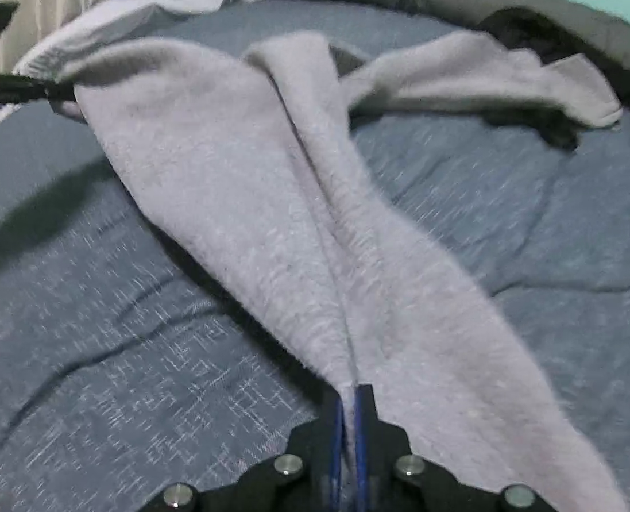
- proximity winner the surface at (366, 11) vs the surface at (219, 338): the surface at (219, 338)
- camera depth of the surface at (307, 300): 16.3 cm
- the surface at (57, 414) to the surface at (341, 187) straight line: 24.8 cm
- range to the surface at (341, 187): 21.9 cm
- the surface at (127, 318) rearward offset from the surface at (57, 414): 5.5 cm
